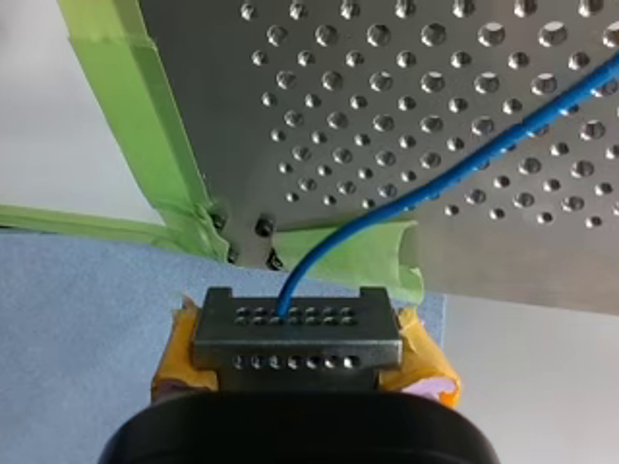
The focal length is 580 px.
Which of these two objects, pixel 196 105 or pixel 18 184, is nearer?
pixel 196 105

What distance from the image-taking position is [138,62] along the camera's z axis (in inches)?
10.50

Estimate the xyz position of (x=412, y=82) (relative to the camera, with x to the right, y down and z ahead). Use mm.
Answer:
(41, -60, 237)

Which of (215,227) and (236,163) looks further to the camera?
(215,227)

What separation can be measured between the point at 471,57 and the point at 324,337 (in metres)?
0.151

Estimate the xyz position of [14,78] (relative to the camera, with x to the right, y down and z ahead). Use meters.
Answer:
(-0.152, -0.079, 0.298)

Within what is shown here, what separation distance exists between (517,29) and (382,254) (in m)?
0.126

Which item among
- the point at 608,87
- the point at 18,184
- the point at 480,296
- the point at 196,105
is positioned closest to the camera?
the point at 608,87

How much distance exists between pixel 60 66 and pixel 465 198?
0.672ft

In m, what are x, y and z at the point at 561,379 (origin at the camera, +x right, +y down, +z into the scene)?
(0.224, 0.132, 0.527)

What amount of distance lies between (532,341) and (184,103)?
1.211 ft

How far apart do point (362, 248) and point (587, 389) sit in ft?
1.115

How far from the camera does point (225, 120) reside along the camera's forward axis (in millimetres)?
280

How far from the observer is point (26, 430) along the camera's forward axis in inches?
21.61

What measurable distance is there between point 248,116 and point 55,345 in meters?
0.313

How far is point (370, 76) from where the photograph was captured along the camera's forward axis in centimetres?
24.0

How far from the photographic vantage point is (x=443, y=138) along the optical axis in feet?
0.833

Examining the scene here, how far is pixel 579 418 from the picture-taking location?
22.31 inches

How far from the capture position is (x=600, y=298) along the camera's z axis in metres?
0.305

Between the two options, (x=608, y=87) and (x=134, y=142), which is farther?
(x=134, y=142)

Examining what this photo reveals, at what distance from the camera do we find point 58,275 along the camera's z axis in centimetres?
43.4

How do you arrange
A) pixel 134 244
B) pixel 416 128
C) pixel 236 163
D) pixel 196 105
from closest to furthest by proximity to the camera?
pixel 416 128, pixel 196 105, pixel 236 163, pixel 134 244

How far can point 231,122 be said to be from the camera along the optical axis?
0.917ft
